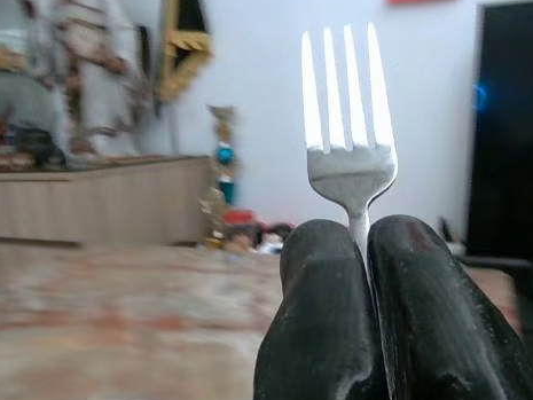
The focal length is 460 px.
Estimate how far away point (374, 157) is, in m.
0.110
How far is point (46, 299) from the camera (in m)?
0.752
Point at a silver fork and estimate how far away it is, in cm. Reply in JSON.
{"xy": [351, 174], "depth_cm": 11.1}
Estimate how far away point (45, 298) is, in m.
0.758
